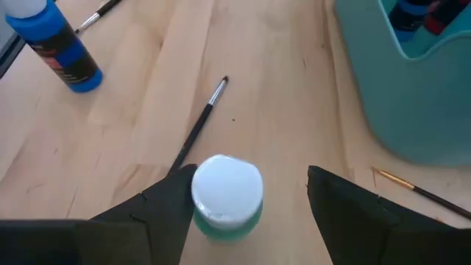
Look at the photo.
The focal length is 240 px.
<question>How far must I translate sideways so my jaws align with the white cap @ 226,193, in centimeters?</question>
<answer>Looks like 1.3 cm left.</answer>
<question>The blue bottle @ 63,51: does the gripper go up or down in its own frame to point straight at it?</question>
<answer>You'd move up.</answer>
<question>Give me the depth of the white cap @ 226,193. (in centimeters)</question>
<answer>Estimated at 8.8 cm.</answer>
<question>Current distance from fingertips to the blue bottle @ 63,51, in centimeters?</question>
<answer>18.6 cm.</answer>
